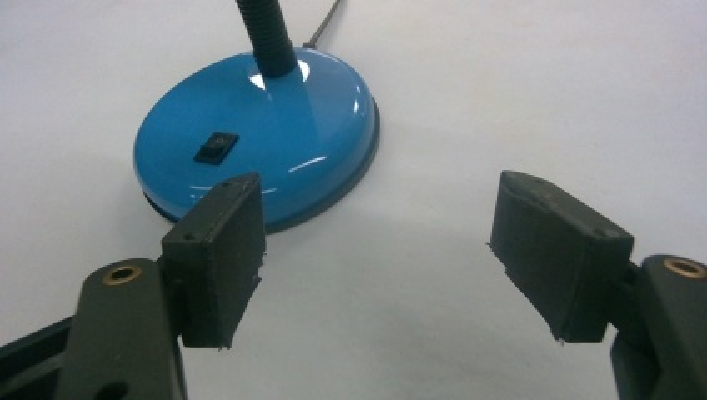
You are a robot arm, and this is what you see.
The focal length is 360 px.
> Find a switch and give the pixel.
(215, 149)
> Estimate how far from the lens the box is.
box not found
> How far is point (416, 70) from where the picture was taken?
25.0 cm
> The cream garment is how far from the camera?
not found
